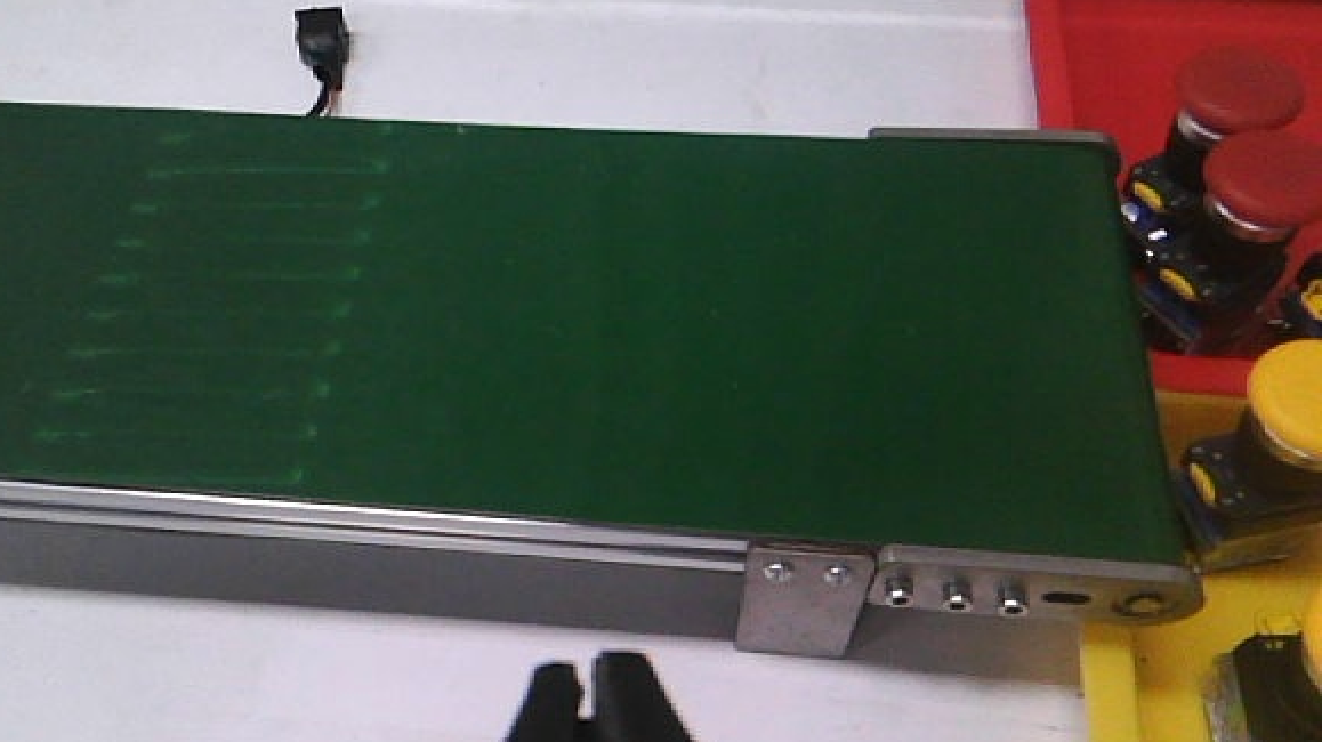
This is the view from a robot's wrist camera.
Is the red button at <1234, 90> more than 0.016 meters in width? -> yes
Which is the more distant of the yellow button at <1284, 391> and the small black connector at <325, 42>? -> the small black connector
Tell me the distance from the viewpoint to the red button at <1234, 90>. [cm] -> 35.7 centimeters
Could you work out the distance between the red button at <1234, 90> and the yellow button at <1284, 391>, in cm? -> 11.5 centimeters
